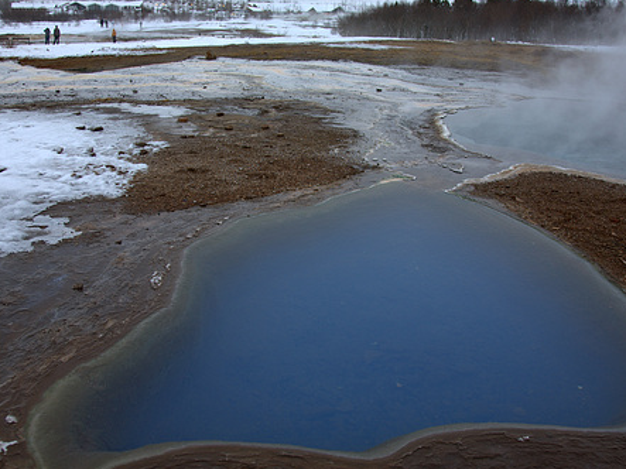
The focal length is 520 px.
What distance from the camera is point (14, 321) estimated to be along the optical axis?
4.36 m

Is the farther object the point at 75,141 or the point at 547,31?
the point at 547,31

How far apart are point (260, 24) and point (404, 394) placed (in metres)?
47.1

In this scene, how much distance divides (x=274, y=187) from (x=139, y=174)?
6.60ft

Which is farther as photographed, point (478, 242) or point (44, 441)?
point (478, 242)

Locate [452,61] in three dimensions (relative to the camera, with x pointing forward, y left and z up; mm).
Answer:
(22807, -6165, 7635)

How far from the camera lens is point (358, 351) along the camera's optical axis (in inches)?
164

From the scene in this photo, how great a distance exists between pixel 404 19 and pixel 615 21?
14.7 metres

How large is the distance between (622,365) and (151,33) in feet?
121

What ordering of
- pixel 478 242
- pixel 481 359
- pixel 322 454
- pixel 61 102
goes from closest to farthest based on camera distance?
pixel 322 454 < pixel 481 359 < pixel 478 242 < pixel 61 102

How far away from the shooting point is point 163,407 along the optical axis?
3.64 m

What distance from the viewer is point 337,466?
3.13m

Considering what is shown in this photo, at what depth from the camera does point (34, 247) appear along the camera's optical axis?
18.0 feet

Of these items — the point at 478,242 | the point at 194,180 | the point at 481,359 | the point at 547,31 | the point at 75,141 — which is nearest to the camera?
the point at 481,359

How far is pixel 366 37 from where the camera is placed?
121ft

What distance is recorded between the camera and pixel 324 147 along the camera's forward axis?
369 inches

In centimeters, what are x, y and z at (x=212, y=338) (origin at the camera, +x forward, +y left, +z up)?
(435, 83, -85)

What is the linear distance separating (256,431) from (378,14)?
42684 mm

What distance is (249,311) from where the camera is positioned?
15.4ft

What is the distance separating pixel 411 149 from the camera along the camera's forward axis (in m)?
9.62

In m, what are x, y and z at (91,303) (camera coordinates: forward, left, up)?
(4.65, 1.96, -0.60)

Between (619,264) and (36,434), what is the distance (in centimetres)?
566

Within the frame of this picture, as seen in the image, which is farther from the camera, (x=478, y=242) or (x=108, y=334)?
(x=478, y=242)
